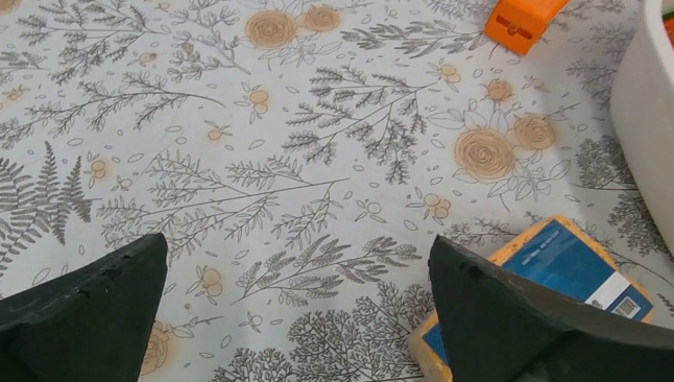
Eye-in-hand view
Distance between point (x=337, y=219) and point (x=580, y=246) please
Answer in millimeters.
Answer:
Around 131 mm.
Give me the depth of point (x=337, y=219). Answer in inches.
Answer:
Roughly 10.9 in.
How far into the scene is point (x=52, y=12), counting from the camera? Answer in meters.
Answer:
I'd say 0.338 m.
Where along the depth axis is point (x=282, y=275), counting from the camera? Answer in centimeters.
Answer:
Maybe 25.9 cm.
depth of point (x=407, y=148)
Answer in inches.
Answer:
11.9 in from the camera.
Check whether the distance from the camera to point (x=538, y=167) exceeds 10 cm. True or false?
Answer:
true
